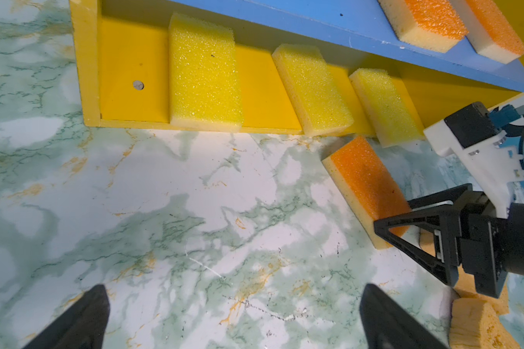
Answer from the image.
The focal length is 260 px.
The real-world distance between the yellow sponge near (203, 73) and the orange rectangular foam sponge near (367, 186) is approximately 229 millimetres.
To fit around the yellow sponge near (203, 73), the fingers should spread 70 millimetres.
The scene depth at the orange rectangular foam sponge near (367, 186) is 312 millimetres.
